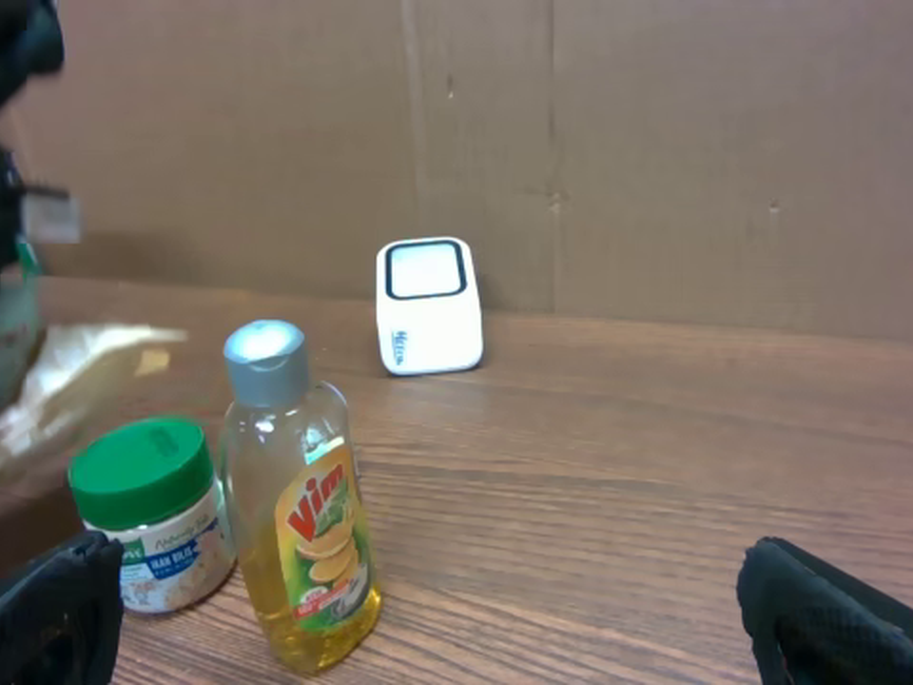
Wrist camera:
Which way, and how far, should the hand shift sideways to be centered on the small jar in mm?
147 mm left
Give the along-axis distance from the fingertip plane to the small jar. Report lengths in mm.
166 mm
